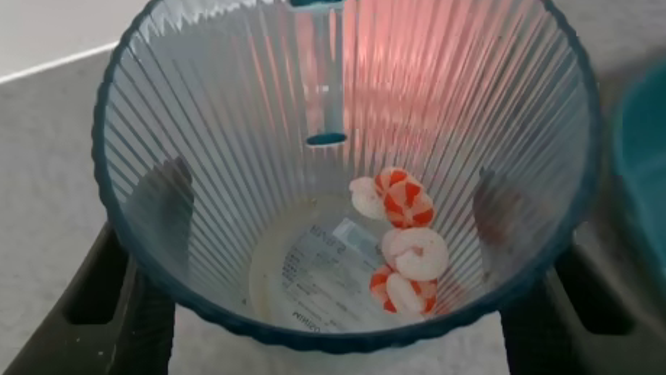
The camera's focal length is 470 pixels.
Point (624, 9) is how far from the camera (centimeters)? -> 37.7
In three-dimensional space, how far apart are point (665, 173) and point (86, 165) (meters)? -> 0.415
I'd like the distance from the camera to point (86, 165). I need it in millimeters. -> 370
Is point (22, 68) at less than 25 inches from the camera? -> Yes
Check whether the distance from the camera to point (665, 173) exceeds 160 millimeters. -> Yes
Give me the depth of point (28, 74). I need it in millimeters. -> 415
